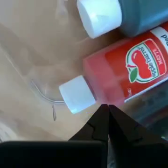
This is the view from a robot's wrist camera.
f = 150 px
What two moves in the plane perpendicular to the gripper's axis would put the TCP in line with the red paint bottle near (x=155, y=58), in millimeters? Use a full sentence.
To center the red paint bottle near (x=155, y=58) on the tool axis, the gripper moves 35 mm to the right and 34 mm up.
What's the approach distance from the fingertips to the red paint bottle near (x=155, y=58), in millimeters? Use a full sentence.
In the pointing direction, the distance still to close between the jaws and the red paint bottle near (x=155, y=58) is 17 mm.
